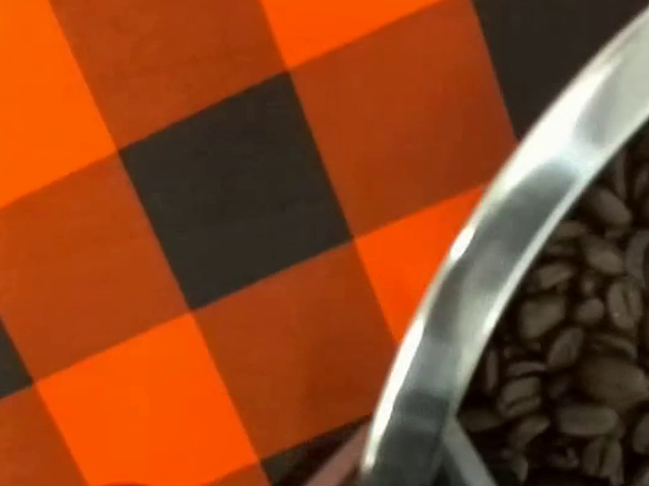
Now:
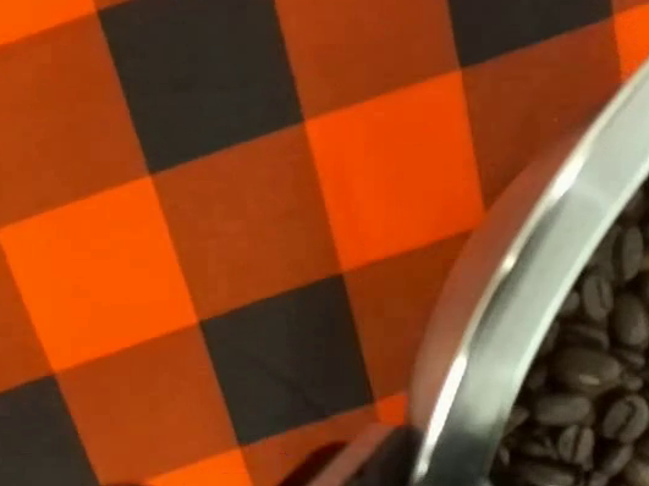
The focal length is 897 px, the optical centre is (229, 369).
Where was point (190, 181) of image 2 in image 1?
[231, 305]
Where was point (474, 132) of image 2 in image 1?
hidden
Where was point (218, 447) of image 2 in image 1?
out of view
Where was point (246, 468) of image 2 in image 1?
out of view
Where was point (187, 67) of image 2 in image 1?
[216, 188]
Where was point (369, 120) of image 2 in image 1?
[423, 220]
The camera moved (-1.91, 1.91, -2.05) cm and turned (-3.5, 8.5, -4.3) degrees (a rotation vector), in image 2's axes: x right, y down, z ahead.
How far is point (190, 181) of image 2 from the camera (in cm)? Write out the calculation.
Match in image 1: (231, 305)
Lens distortion: small
Corrected for the turn = (231, 305) rotated by (3.5, -8.5, 4.3) degrees = (104, 244)
Disparity in x = 104 - 190 = -86 px
Pixels from centre = 104 - 229 = -125 px
Depth = (focal length * move right - pixels from centre * move ahead) / disparity = (897 * (-1.91) - (-125) * (-2.05)) / (-86) = (-1713.27 - 256.25) / (-86) = -1969.52 / (-86) = 22.9 cm
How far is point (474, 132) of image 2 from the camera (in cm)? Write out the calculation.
Match in image 1: hidden, so can't triangulate
Depth by eye ~ 23.6 cm
